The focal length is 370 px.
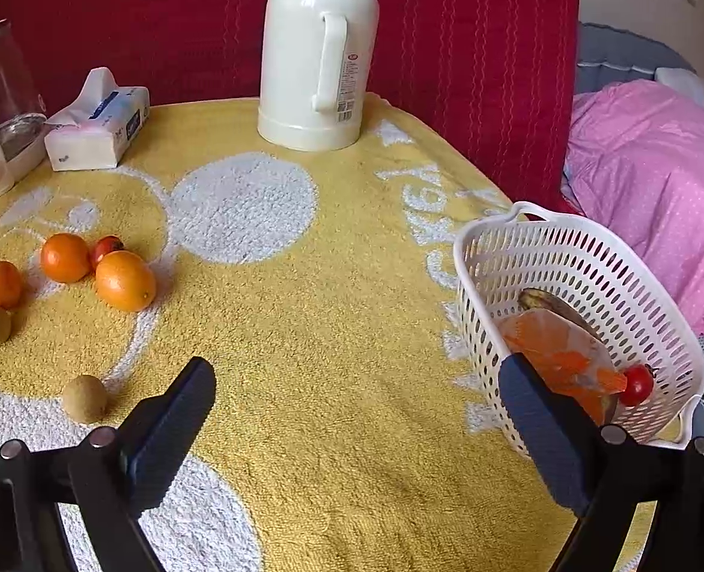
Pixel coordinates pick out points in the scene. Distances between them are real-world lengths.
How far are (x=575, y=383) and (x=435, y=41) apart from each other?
850 mm

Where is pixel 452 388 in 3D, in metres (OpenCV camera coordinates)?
(0.061, 0.063, 0.214)

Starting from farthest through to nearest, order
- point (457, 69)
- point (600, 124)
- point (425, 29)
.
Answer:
point (600, 124) > point (457, 69) > point (425, 29)

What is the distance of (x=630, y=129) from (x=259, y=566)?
145.1 centimetres

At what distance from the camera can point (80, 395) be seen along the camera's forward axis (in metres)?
0.15

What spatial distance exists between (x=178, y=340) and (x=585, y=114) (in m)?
1.43

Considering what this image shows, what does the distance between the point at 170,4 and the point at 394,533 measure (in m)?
0.88

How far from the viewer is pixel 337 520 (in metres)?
0.15

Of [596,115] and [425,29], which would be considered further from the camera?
[596,115]

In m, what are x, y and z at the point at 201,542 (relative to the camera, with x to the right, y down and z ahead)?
(-0.071, 0.124, 0.135)

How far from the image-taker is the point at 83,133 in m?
0.28

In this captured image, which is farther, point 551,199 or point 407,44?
point 551,199

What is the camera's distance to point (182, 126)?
1.261 ft

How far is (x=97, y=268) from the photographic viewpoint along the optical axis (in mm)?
199

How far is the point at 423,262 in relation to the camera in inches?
11.24

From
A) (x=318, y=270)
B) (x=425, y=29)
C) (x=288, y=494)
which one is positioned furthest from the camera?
(x=425, y=29)

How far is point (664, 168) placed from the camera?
2.405ft

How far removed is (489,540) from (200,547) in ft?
0.47

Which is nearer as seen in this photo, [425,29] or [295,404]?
[295,404]

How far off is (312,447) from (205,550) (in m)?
0.08

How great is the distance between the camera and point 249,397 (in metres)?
0.19

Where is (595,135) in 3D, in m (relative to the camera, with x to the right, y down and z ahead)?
(0.854, -0.507, 1.008)

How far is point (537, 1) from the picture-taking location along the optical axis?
0.70 metres
